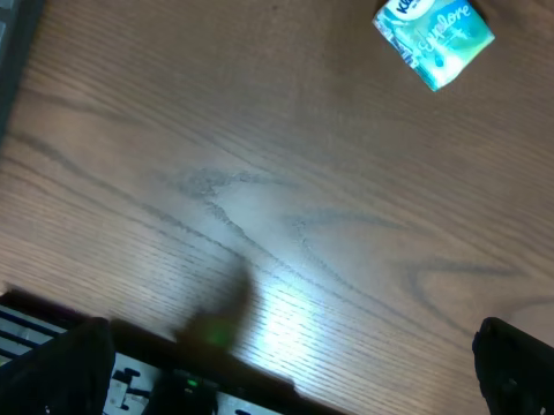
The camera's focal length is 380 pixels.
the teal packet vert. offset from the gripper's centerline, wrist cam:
up 2.7 in
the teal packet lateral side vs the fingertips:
right
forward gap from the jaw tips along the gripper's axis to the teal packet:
8.9 in
